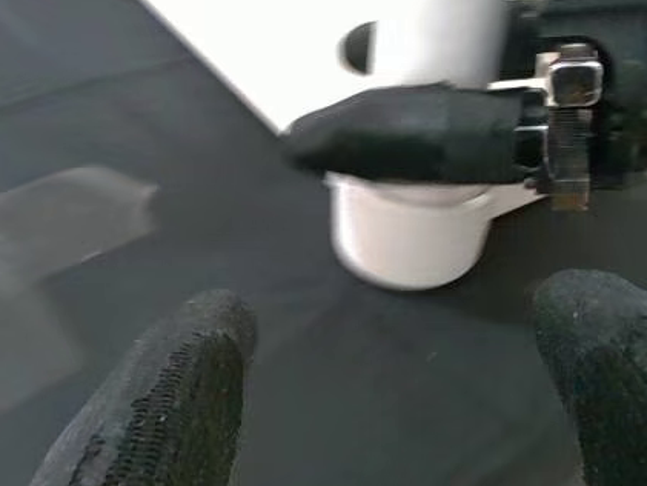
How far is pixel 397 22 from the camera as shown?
0.551ft

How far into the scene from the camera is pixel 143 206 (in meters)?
0.259

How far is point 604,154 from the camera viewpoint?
160 millimetres

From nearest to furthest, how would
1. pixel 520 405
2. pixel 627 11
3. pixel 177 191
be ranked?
1. pixel 627 11
2. pixel 520 405
3. pixel 177 191

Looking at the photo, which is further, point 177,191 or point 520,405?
point 177,191

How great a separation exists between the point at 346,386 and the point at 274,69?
18.4cm

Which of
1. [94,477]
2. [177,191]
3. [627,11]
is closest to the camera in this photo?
[94,477]

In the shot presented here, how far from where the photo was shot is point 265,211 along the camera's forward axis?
0.846 feet

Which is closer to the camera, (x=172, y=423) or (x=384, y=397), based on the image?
(x=172, y=423)

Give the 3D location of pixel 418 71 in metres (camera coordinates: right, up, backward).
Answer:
(0.026, 0.047, -0.170)

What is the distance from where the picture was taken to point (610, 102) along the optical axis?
0.153m

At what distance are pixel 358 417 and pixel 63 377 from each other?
3.62 inches

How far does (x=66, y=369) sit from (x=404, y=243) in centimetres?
11.4

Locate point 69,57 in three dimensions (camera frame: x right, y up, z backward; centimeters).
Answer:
(-14.1, 10.3, -35.3)

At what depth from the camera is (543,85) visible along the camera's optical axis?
0.169 meters

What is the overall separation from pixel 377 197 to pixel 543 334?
10.3 centimetres

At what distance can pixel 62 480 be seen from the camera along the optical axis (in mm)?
64

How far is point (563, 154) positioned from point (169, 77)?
24.5 centimetres

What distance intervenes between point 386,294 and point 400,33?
0.311 feet

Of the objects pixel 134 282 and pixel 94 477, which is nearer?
pixel 94 477

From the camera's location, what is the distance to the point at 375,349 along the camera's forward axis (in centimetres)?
20.7

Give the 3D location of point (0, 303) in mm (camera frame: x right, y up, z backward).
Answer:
(-110, -21, -218)

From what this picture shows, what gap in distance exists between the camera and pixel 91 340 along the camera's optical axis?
0.208 meters
